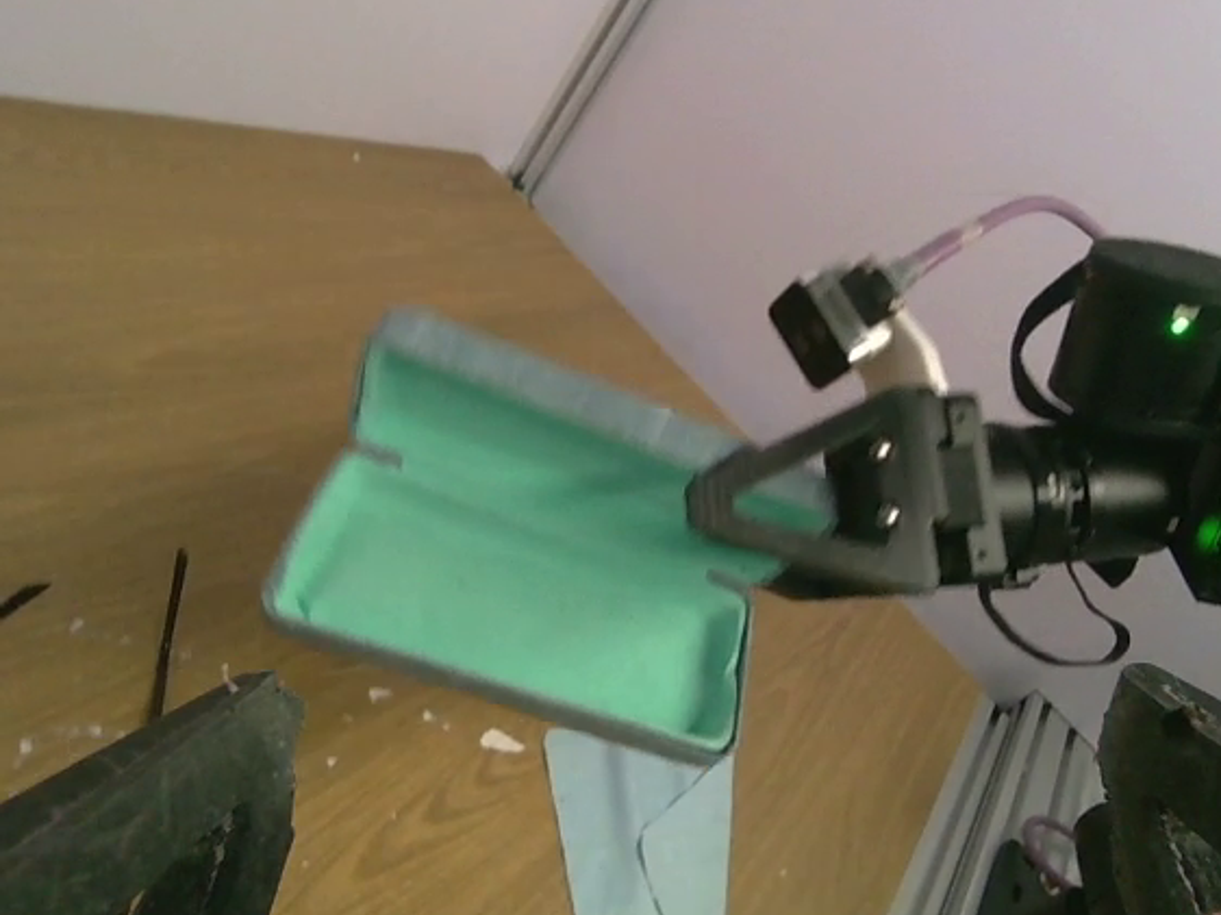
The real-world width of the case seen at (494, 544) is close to 10.8 cm.
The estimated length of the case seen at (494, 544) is 16.0 cm.
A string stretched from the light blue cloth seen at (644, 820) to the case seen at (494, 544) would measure 20.2 cm.
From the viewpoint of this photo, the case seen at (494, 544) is 30.4 cm away.
